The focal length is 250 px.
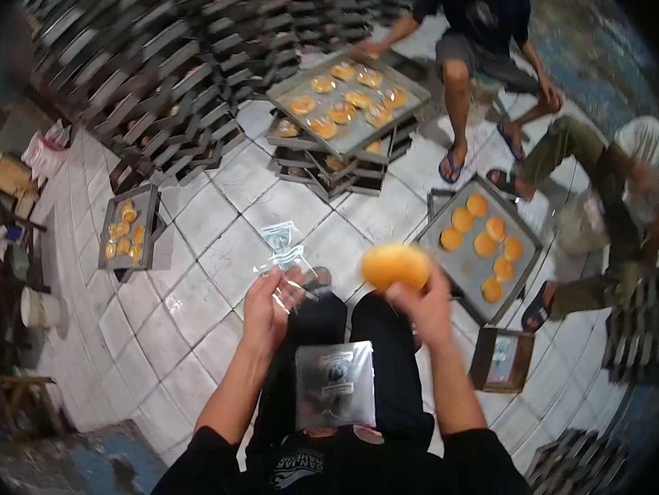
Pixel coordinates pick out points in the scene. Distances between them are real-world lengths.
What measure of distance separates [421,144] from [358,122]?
0.444 meters

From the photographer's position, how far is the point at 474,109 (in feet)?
3.270

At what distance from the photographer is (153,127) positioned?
2.496ft

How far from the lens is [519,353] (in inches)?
28.26

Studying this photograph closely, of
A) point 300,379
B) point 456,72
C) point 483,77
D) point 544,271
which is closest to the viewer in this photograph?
point 300,379

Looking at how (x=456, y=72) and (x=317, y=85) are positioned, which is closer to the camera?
(x=456, y=72)

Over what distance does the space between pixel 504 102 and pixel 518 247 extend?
3.442ft

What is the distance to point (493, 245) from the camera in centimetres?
87.9

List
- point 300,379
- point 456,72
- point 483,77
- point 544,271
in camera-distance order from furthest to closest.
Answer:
1. point 544,271
2. point 483,77
3. point 456,72
4. point 300,379

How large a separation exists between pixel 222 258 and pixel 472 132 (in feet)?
4.746

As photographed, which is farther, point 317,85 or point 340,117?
point 317,85

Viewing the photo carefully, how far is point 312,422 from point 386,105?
3.105 ft

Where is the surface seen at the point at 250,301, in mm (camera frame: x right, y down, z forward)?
(-124, 85, 380)

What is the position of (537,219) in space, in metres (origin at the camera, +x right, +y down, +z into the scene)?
(1.018, -0.138, 0.916)

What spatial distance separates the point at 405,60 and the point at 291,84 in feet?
2.705

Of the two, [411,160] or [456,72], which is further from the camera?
[411,160]

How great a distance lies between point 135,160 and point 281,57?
1110mm

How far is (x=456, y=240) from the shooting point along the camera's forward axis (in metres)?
0.900

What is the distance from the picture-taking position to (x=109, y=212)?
1088mm

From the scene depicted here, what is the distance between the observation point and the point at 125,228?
3.520 feet

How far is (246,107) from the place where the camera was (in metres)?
1.274

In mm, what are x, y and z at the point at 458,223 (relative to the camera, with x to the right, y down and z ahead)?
(518, -97, 916)

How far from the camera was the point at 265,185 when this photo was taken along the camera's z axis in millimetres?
1118
